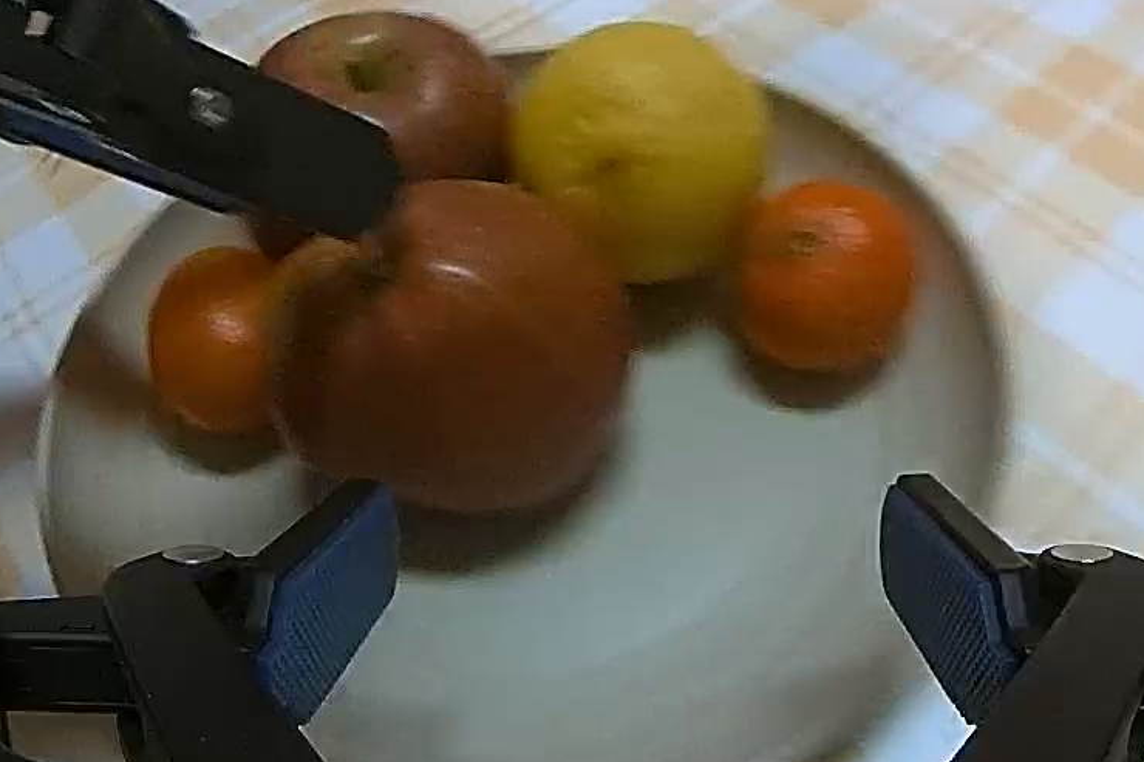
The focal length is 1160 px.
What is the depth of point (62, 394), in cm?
22.3
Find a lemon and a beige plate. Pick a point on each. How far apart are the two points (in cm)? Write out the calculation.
Lemon: pixel (636, 127), depth ≈ 22.5 cm
Beige plate: pixel (662, 643), depth ≈ 20.3 cm
Offset across the image ≈ 9.6 cm
Depth offset = 22.5 - 20.3 = 2.2 cm
Straight-line distance = sqrt(offset across the image^2 + depth offset^2) = sqrt(9.6^2 + 2.2^2) = 9.8 cm
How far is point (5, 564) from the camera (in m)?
0.222
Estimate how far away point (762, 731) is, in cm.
17.6
